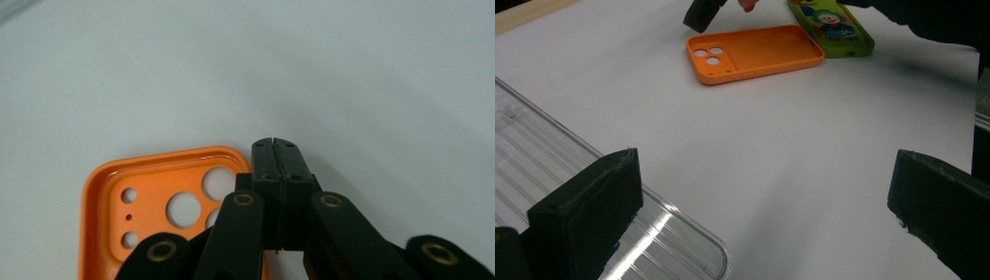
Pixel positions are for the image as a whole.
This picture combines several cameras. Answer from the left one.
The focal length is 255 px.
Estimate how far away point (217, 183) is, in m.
0.128
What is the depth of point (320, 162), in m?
0.130
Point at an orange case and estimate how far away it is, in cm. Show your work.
Pixel: (145, 204)
Opposite edges: (80, 236), (239, 153)
Size in the image = √((239 − 80)² + (236 − 153)²) = 179 px
True size ≈ 8.3 cm
Distance from the camera = focal length × true size / size in the image = 255 × 8.3 / 179 = 11.8 cm
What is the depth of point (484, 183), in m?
0.123
